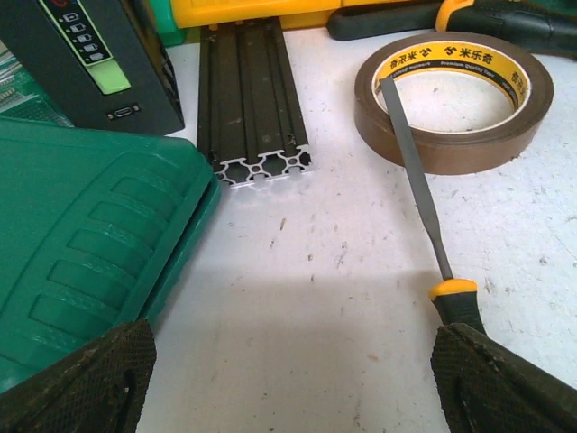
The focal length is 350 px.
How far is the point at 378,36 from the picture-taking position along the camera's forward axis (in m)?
0.253

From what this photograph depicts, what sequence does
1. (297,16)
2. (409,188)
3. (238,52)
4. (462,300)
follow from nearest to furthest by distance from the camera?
(462,300) < (409,188) < (238,52) < (297,16)

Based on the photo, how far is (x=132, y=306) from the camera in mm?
131

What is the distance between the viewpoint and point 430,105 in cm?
20.7

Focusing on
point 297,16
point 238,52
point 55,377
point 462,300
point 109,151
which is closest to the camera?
point 55,377

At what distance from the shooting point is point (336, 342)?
141 mm

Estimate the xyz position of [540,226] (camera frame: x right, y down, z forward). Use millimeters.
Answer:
(111, 3, 157)

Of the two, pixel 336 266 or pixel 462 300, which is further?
pixel 336 266

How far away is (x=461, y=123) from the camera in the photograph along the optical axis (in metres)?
0.197

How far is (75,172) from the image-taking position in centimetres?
14.8

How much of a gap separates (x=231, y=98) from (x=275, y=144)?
0.050 metres

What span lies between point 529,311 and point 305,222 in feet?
0.333

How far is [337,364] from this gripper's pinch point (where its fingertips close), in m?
0.049

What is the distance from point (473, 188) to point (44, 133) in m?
0.211

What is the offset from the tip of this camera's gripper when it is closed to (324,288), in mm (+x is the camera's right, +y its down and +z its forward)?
(12, -4, 59)

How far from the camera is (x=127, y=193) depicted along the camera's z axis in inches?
5.41

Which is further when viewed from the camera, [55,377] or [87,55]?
[87,55]

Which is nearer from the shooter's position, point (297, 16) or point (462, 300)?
point (462, 300)

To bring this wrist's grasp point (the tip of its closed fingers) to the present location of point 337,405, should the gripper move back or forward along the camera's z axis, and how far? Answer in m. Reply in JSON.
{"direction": "forward", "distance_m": 0.033}

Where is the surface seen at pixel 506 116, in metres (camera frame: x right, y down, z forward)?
(0.118, -0.058, 0.194)

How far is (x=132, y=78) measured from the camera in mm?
193

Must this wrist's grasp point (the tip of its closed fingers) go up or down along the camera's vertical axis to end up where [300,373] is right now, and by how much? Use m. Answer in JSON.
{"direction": "down", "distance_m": 0.026}

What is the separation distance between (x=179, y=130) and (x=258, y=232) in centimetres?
10.0

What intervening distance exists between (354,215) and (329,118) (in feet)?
0.236

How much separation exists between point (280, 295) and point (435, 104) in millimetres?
146

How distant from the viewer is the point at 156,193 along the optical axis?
0.463ft

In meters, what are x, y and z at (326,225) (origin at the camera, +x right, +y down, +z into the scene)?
(0.016, 0.002, 0.172)
